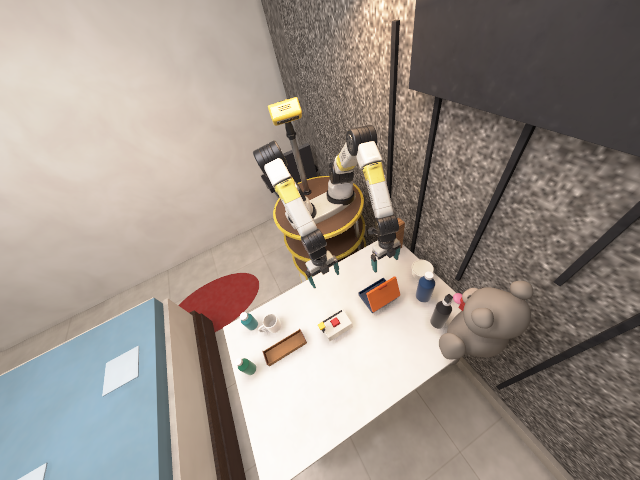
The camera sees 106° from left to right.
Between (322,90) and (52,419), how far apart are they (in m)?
2.287

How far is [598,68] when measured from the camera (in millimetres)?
440

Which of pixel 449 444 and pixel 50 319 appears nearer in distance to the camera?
pixel 449 444

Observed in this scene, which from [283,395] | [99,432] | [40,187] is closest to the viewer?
[283,395]

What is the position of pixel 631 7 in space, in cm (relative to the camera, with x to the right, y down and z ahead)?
(49.5, -37.0, 38.0)

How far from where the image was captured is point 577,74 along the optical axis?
0.467 m

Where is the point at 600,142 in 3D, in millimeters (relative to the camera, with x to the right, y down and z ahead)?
(566, -197, 483)

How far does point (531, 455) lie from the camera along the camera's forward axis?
1.262 meters

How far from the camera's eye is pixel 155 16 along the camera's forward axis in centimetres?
148.3

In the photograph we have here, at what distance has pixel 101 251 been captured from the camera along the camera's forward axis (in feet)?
7.203

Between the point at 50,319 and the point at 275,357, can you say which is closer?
the point at 275,357

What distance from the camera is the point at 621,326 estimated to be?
0.636m

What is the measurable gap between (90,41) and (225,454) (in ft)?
8.336

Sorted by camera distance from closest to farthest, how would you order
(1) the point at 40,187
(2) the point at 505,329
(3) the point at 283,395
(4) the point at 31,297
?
(2) the point at 505,329
(3) the point at 283,395
(1) the point at 40,187
(4) the point at 31,297

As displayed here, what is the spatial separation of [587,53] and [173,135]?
2.267m

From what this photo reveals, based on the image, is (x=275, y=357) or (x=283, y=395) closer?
(x=283, y=395)

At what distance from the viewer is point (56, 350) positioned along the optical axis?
1446 mm

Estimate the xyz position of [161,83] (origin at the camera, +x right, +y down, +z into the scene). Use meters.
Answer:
(-1.116, -1.102, 1.684)

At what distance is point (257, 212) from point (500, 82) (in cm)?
243.6

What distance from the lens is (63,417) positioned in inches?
46.65

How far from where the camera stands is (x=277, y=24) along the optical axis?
161.0 cm

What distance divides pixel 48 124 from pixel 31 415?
1704 millimetres

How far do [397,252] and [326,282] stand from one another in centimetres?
44.1
